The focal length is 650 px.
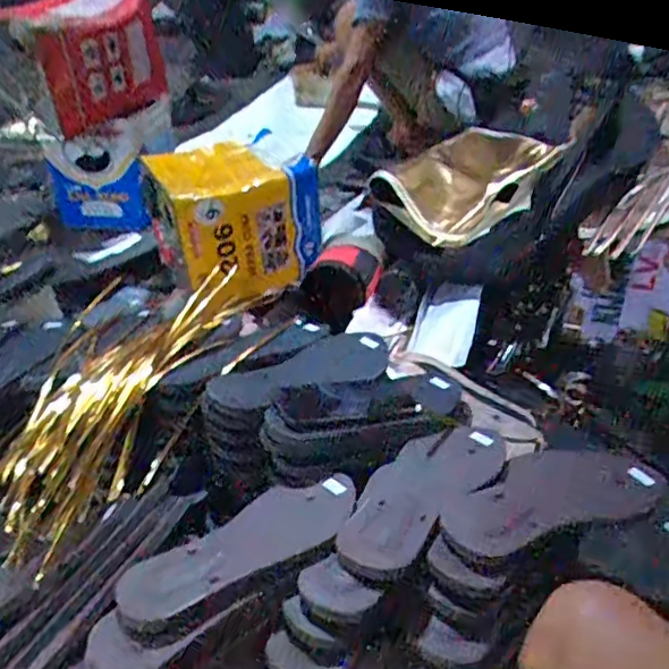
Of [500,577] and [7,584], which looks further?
[7,584]

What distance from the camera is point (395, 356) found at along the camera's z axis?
971mm

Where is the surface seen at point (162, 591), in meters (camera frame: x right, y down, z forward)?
(-0.140, 0.209, 0.528)

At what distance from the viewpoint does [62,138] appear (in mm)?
1431

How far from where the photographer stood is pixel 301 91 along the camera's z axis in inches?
104.43

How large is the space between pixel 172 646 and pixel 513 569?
0.925ft

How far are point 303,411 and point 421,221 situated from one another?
1.929 feet

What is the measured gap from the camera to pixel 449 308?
40.60 inches

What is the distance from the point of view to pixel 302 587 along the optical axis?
1.739 ft

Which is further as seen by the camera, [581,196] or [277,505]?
[581,196]

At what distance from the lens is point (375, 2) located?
1.586 metres

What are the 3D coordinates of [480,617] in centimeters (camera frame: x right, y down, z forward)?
(11.7, 22.8, 52.4)

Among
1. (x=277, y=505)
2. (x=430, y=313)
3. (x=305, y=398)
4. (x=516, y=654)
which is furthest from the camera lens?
(x=430, y=313)

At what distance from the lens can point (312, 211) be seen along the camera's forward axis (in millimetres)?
1187

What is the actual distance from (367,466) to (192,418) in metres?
0.202

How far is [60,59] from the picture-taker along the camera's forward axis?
1309 millimetres

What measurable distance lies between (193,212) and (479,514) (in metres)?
0.686

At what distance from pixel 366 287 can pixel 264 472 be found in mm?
467

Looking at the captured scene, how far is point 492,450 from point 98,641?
404mm

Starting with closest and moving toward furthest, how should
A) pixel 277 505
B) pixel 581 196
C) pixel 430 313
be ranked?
pixel 277 505
pixel 581 196
pixel 430 313

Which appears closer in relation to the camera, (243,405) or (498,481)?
(498,481)

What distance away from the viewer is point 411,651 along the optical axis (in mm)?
516

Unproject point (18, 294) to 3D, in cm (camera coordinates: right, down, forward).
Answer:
(-54.6, -7.0, 112.4)
